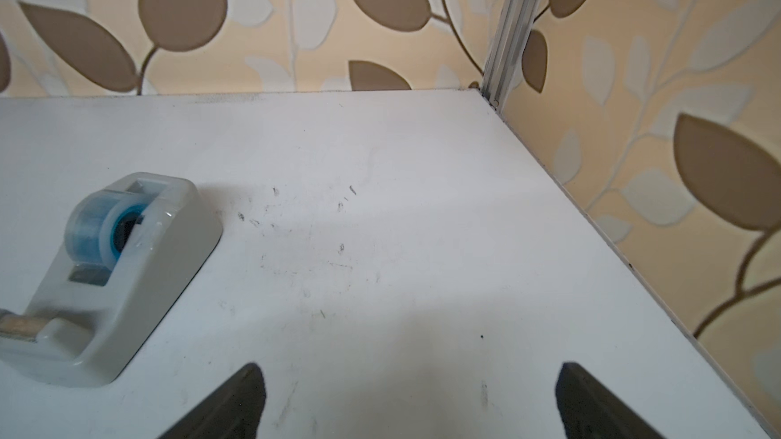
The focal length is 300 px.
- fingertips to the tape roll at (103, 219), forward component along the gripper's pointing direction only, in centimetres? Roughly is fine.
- Close to 10 centimetres.
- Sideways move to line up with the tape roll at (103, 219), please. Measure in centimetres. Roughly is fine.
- Roughly 19 centimetres to the left for the tape roll at (103, 219).
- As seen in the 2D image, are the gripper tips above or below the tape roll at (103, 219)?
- The gripper tips appear below the tape roll at (103, 219) in the 2D image.
